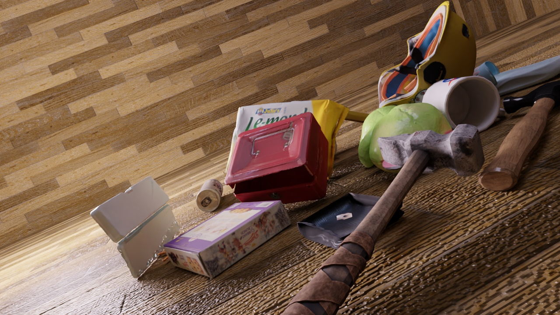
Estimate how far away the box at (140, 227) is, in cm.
72.5
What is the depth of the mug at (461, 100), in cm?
67.8
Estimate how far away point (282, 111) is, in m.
0.762
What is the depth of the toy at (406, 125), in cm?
63.7
